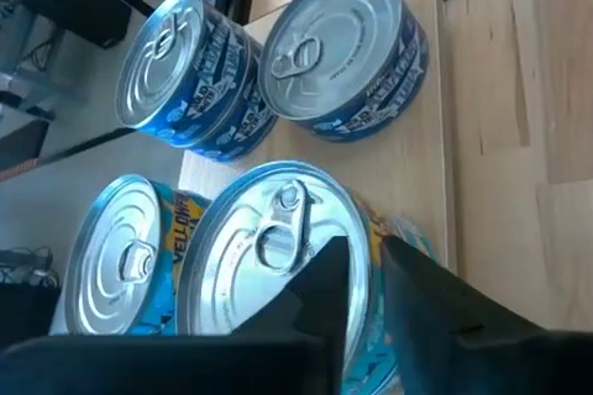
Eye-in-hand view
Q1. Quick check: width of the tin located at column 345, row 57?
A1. Best guess: 7.8 cm.

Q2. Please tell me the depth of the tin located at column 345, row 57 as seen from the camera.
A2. About 18.7 cm.

